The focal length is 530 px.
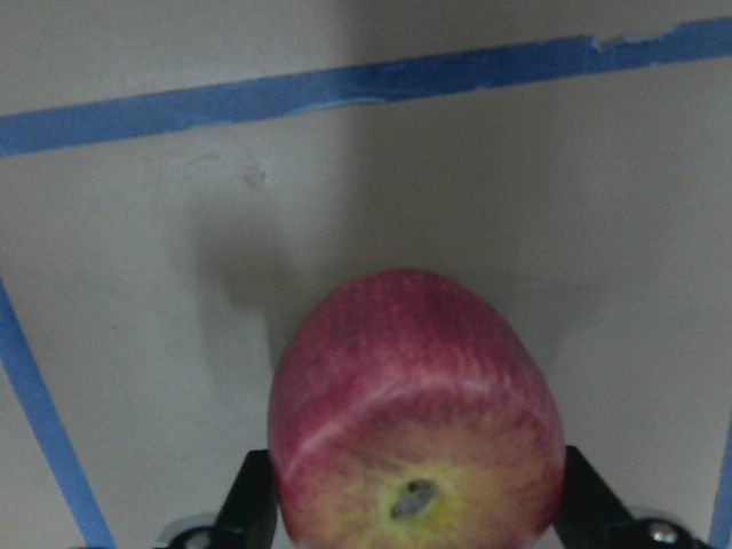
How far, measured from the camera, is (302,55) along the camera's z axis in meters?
0.132

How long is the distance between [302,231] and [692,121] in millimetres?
113

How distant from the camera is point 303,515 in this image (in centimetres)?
11.8

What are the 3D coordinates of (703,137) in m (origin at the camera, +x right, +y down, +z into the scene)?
(0.095, -0.039, 0.150)

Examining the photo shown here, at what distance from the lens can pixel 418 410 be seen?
0.359 ft

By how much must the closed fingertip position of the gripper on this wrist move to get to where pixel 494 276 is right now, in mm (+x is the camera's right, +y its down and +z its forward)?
(26, -58, 1)

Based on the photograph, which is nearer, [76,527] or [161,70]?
[161,70]

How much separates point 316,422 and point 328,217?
0.061 m

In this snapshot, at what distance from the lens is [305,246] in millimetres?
152

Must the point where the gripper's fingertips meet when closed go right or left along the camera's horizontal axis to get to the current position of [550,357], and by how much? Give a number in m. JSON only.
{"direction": "right", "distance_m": 0.047}

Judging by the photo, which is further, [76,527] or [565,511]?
[76,527]

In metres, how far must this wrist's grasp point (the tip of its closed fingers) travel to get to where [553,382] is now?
0.057

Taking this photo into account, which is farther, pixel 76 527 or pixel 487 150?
pixel 76 527

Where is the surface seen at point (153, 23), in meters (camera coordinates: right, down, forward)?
(-0.051, -0.060, 0.126)

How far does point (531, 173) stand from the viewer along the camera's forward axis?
149mm

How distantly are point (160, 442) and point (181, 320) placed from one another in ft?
0.150

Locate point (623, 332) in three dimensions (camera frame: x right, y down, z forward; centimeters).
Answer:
(8.3, 1.8, 17.3)

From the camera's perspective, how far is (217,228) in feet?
0.483

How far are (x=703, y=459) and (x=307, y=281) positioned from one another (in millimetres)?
164

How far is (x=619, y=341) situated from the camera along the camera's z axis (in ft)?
0.572

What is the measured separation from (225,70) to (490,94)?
68 millimetres

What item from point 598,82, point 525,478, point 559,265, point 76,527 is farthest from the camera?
point 76,527

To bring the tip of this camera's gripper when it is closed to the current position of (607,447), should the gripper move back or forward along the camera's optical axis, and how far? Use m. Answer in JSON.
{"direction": "forward", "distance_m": 0.032}

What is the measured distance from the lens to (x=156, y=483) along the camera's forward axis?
180 mm

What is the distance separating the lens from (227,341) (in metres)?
0.161

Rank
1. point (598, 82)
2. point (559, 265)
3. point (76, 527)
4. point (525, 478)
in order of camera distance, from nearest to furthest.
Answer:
point (525, 478) < point (598, 82) < point (559, 265) < point (76, 527)
